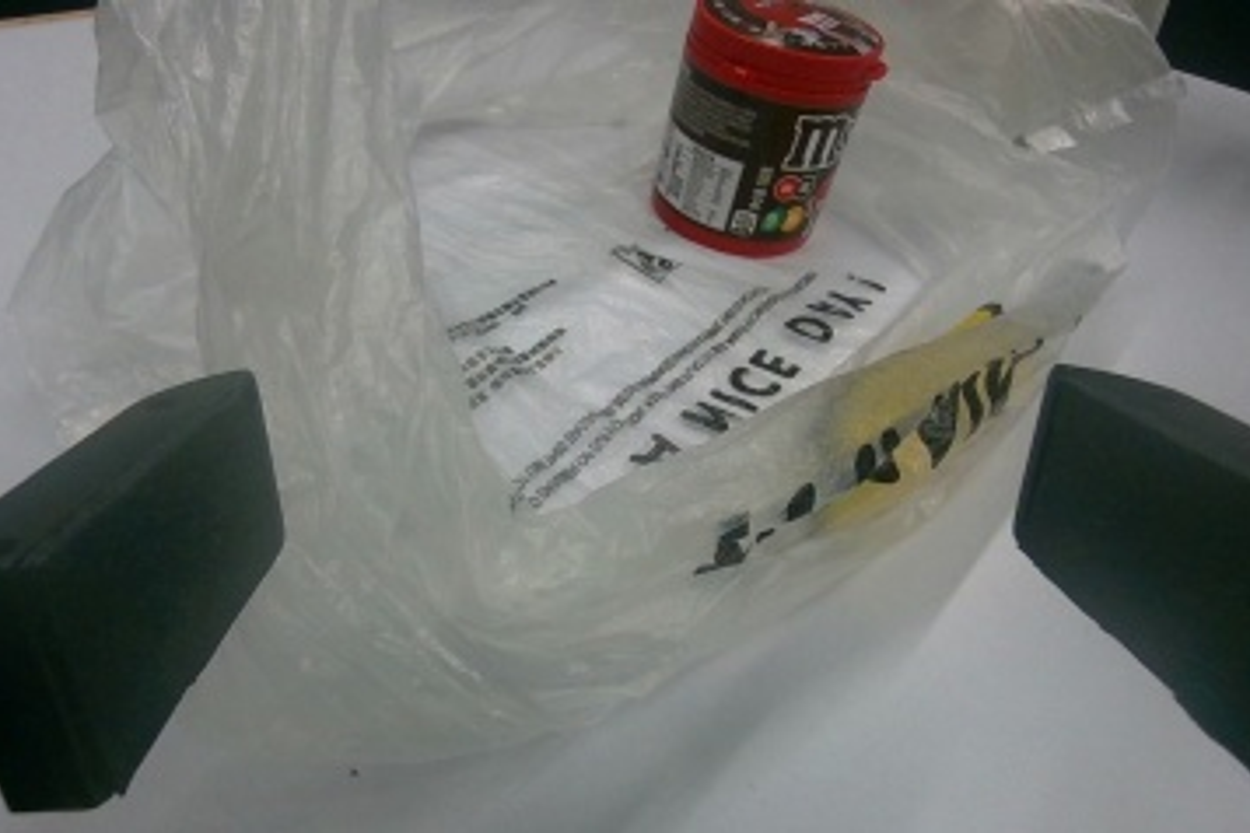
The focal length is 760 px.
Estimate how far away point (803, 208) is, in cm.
27.2
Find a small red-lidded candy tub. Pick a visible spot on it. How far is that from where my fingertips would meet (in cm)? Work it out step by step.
Where the fingertips would meet: pixel (633, 387), depth ≈ 10.8 cm
Small red-lidded candy tub: pixel (758, 120), depth ≈ 24.6 cm
Ahead = object depth - fingertip depth = 24.6 - 10.8 = 13.8 cm
Right of the fingertips ≈ 4.7 cm
Down from the fingertips ≈ -9.2 cm
Straight-line distance = √(ahead² + right² + down²) = √(13.8² + 4.7² + (-9.2)²) = 17.2 cm
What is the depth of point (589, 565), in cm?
13.6
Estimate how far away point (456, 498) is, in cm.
14.1
